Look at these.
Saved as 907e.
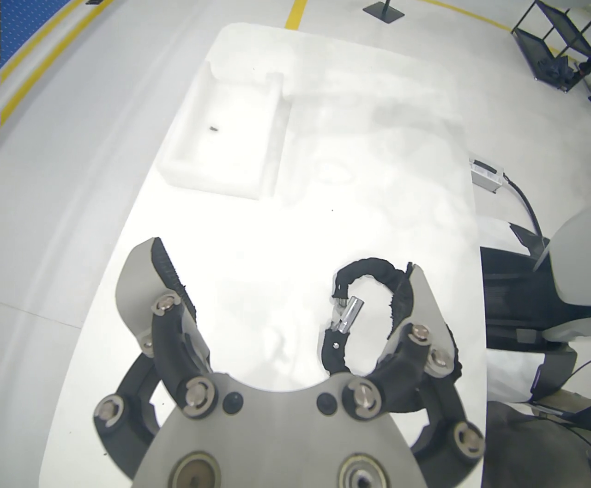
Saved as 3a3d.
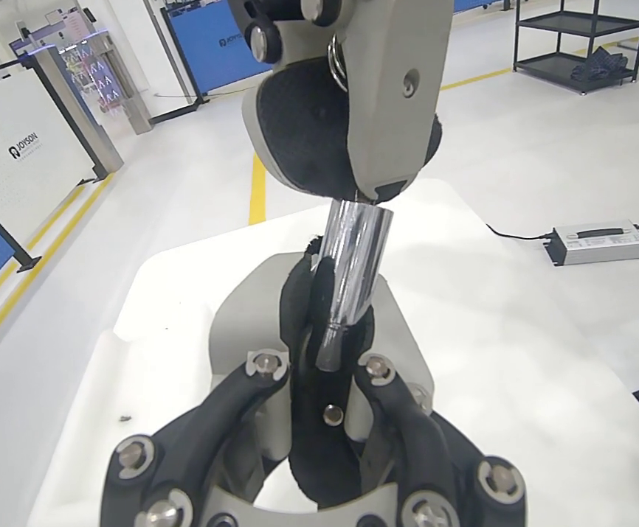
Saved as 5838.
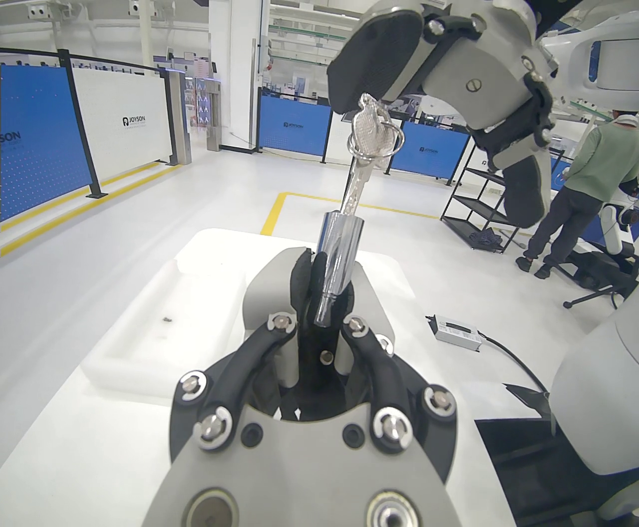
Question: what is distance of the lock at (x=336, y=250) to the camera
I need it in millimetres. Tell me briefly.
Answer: About 105 millimeters from the camera.

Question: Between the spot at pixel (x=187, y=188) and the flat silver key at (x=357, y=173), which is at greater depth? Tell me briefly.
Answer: The spot at pixel (x=187, y=188) is further away.

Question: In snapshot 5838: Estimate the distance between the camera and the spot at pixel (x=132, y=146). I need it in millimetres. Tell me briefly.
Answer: Looks like 2635 millimeters.

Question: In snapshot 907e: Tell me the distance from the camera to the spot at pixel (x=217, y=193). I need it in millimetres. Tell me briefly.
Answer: Roughly 374 millimeters.

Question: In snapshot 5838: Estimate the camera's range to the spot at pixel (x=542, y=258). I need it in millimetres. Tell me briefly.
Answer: Around 2419 millimeters.

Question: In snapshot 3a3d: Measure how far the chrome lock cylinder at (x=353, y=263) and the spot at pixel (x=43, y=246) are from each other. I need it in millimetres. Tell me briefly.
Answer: It's about 3237 millimeters.

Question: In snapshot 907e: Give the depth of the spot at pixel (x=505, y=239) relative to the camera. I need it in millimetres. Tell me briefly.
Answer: Looks like 699 millimeters.

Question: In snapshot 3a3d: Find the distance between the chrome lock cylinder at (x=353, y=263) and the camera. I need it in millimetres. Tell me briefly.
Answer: Roughly 108 millimeters.

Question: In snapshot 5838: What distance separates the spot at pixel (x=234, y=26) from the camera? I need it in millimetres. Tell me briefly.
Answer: About 3652 millimeters.

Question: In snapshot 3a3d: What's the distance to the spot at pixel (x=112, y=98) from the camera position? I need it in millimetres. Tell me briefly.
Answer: Maybe 4309 millimeters.

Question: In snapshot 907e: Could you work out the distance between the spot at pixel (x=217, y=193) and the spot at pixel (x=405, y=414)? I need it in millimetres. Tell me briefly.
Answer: About 432 millimeters apart.

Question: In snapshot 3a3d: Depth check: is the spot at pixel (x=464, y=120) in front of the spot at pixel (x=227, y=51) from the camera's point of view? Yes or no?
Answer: yes

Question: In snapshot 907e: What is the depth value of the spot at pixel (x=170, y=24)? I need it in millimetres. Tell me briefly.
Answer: 1502 millimeters, roughly.

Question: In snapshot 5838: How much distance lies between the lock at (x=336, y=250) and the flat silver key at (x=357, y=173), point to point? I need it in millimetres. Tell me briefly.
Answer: About 39 millimeters, straight-line.

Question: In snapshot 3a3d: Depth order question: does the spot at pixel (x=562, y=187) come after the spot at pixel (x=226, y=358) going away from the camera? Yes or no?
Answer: yes

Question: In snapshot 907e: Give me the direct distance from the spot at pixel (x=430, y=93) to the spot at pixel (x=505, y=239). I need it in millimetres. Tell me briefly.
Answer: About 563 millimeters, straight-line.

